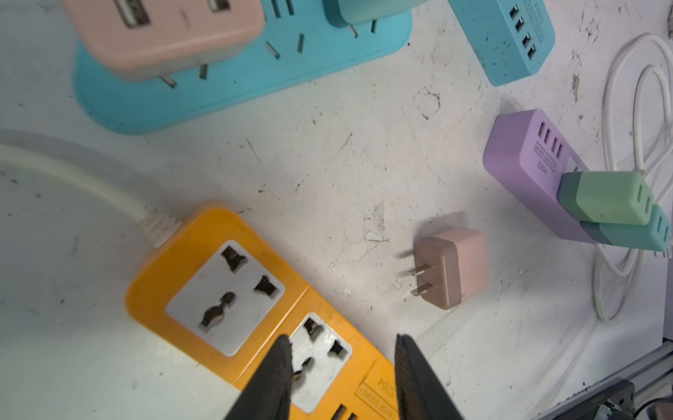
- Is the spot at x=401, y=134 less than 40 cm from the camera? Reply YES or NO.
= YES
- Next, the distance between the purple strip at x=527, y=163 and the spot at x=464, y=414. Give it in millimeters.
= 198
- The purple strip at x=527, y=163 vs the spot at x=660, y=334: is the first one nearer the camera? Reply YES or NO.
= YES
